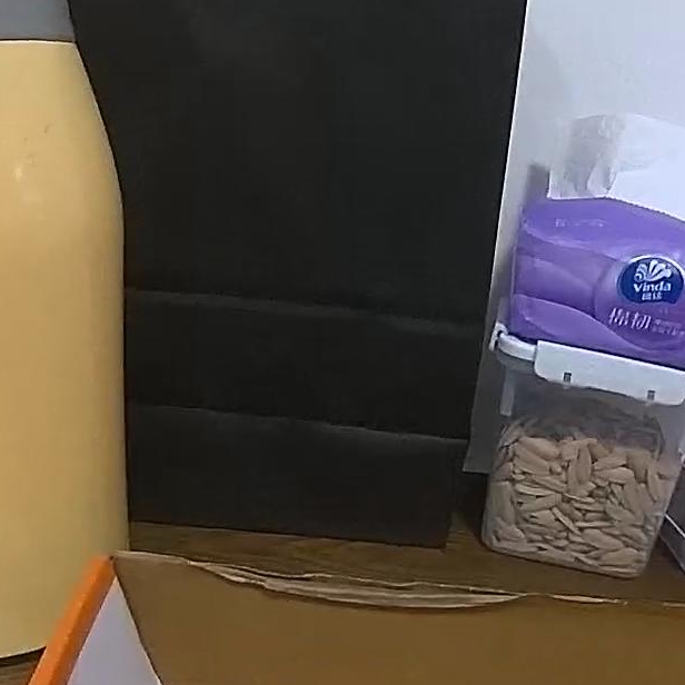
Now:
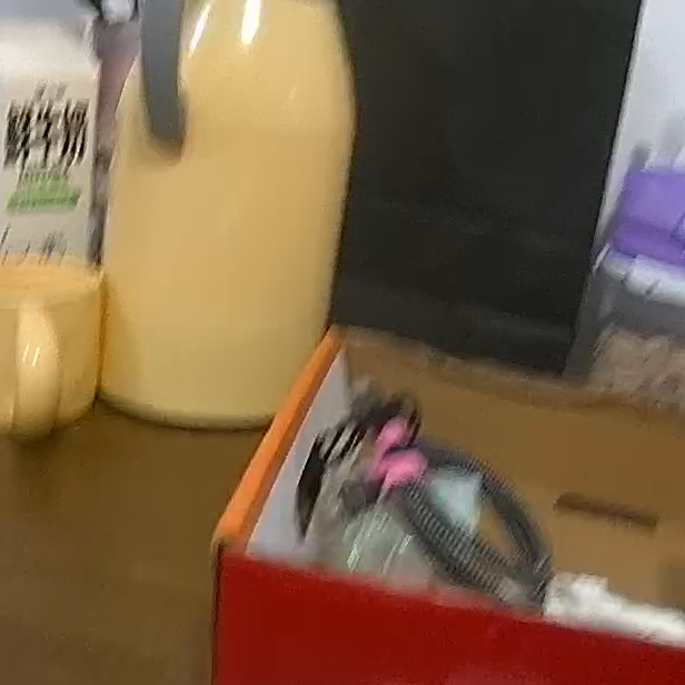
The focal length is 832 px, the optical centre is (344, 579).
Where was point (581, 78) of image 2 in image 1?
[449, 93]
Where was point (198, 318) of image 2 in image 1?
out of view
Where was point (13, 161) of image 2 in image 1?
out of view
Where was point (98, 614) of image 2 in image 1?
out of view
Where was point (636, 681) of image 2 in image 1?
out of view
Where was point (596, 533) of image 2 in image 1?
out of view
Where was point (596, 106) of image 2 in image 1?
[474, 130]
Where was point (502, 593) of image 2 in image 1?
out of view
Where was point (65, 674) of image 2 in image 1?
out of view
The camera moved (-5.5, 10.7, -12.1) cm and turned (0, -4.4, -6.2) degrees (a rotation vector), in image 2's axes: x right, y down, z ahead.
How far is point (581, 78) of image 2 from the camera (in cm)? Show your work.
Same point in image 1: (449, 93)
Lens distortion: too large to triangulate
Depth ~ 45.5 cm
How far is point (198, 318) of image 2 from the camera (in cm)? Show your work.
Same point in image 1: out of view, so can't triangulate
Depth ~ 43.1 cm
